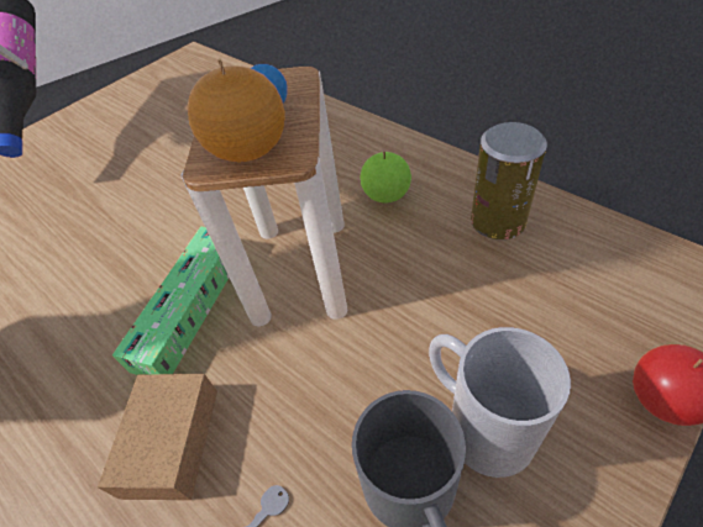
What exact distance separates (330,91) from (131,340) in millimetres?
1861

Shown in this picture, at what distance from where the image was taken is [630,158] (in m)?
1.661

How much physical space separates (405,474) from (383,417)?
6.3 centimetres

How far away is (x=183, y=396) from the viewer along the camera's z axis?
0.430 meters

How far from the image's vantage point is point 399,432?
41.3cm

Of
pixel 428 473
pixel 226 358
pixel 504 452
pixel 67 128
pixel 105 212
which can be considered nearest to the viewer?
pixel 504 452

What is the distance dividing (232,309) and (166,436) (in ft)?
0.533

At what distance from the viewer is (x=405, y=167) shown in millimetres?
590

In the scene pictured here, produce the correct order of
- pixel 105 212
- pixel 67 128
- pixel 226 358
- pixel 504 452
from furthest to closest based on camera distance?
pixel 67 128
pixel 105 212
pixel 226 358
pixel 504 452

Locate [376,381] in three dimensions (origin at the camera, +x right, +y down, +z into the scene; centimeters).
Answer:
(2.4, 11.5, 46.2)

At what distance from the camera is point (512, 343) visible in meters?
0.366

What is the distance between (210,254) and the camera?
541 millimetres

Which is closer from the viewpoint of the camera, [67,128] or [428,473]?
[428,473]

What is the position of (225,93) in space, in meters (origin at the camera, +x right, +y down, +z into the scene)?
(-0.085, -0.114, 0.325)

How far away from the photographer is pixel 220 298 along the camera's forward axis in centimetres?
54.9

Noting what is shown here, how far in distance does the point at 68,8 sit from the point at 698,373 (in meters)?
2.827

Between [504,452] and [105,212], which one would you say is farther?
[105,212]

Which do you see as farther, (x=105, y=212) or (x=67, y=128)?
(x=67, y=128)

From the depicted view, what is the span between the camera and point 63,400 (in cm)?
48.4

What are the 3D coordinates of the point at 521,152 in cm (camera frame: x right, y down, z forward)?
(17.0, -11.1, 47.3)

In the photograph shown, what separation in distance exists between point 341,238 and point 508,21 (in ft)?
7.599

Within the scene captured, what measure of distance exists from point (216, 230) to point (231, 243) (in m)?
0.021

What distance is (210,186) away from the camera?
1.190 ft
